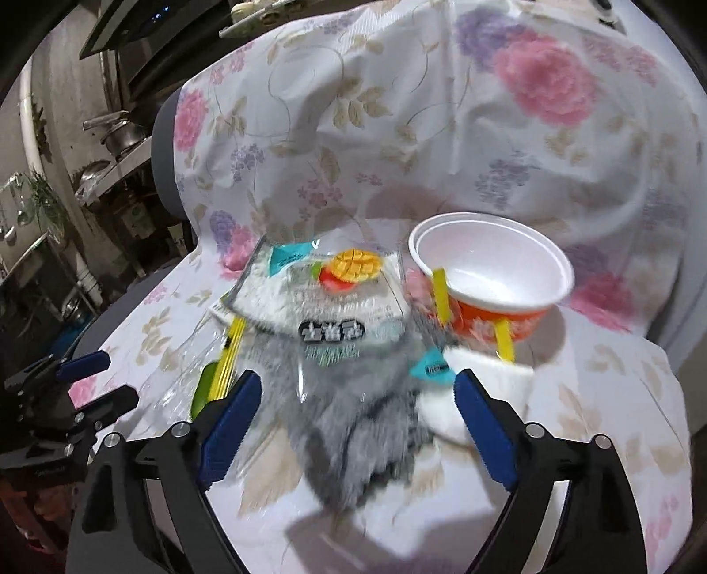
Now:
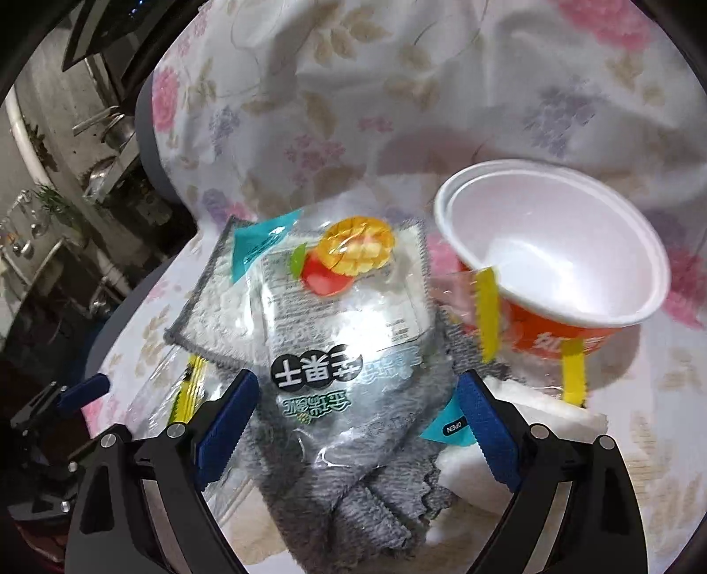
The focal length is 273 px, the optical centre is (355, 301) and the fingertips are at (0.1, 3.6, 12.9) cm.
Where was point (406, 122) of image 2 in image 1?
[392, 180]
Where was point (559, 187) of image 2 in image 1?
[500, 230]
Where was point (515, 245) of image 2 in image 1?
[466, 273]
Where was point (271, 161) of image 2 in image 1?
[284, 196]
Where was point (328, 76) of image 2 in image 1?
[341, 137]
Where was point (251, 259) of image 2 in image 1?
[282, 266]
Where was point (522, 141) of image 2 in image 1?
[474, 199]
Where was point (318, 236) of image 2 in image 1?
[329, 258]
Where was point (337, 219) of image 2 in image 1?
[342, 249]
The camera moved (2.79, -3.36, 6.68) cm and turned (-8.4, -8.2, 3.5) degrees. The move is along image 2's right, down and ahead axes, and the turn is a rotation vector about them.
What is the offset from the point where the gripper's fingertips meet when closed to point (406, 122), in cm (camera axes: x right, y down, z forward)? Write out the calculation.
In image 1: (392, 180)
Lens distortion: too large to triangulate
Estimated depth ≈ 16.8 cm
Right of the camera ≈ 3.7 cm
Down from the camera ≈ -13.2 cm
Offset = (right, down, depth) − fingertips = (3.7, -13.2, 16.8) − (0.1, 3.6, 12.9) = (3.6, -16.8, 3.9) cm
Between the fingers? no
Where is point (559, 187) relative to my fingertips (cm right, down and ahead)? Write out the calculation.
In image 1: (500, 230)
Lens distortion: too large to triangulate
Estimated depth ≈ 13.9 cm
Right of the camera ≈ 14.3 cm
Down from the camera ≈ -8.0 cm
Offset = (right, down, depth) − fingertips = (14.3, -8.0, 13.9) − (0.1, 3.6, 12.9) = (14.2, -11.6, 1.0) cm
Between the fingers? no
